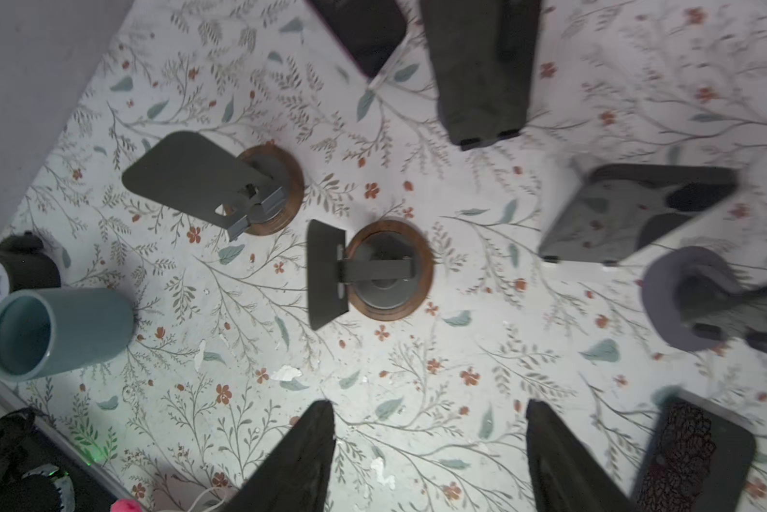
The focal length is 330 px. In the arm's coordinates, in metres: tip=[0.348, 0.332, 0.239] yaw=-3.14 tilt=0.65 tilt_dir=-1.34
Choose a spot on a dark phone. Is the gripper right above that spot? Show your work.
Dark phone: pixel (701, 449)
Where the gripper would land: (465, 329)
Offset right in the image ≈ 0.192 m
Offset up in the image ≈ -0.087 m
Image right, in the arm's axes = (cos(yaw), sin(yaw)) = (cos(-3.14), sin(-3.14)) = (-1.000, -0.002)
Image up, in the arm's axes = (-sin(yaw), cos(yaw)) = (0.002, -1.000)
Move = offset right · image right + offset up · image up = 0.192 · (-1.000, -0.002) + (-0.087) · (0.002, -1.000) = (-0.192, 0.087) m
Goal = tip + move = (0.348, 0.332) + (-0.192, 0.087) = (0.156, 0.419) m
Length of the move = √((-0.192)² + 0.087²) = 0.211 m
Lined up (within 0.02 m)? 0.211 ≥ 0.02, so no
